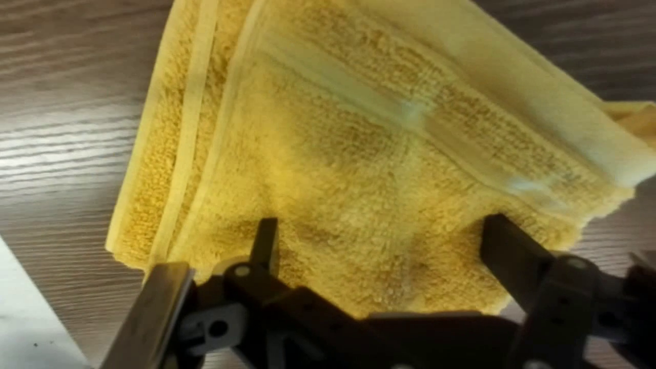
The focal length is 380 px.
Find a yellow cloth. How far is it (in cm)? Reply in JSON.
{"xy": [367, 119], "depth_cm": 13.4}
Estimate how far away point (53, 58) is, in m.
0.149
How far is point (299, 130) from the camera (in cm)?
13.8
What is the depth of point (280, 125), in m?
0.138
